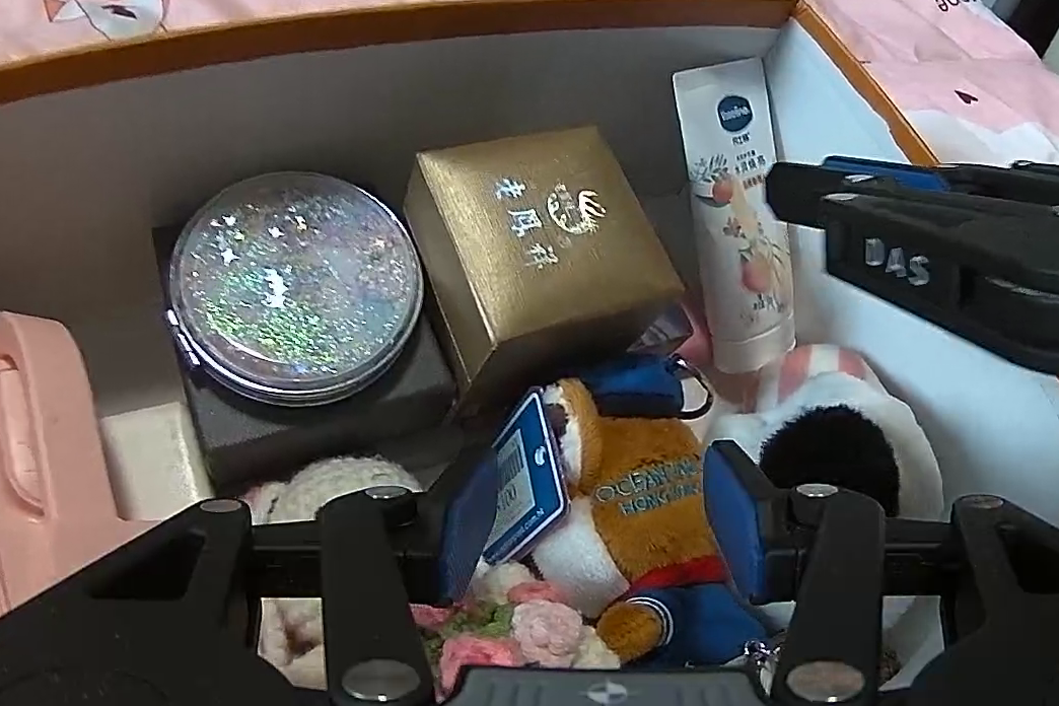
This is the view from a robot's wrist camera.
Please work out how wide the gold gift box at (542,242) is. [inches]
Somewhere near 2.5 inches.

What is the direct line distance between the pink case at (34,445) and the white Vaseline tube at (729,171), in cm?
23.4 centimetres or so.

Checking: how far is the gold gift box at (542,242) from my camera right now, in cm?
Maybe 19.6 centimetres.

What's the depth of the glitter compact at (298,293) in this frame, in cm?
19.1 centimetres.

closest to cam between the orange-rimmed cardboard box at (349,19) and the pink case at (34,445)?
That's the pink case.

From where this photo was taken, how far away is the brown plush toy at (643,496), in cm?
I'd estimate 19.2 centimetres.

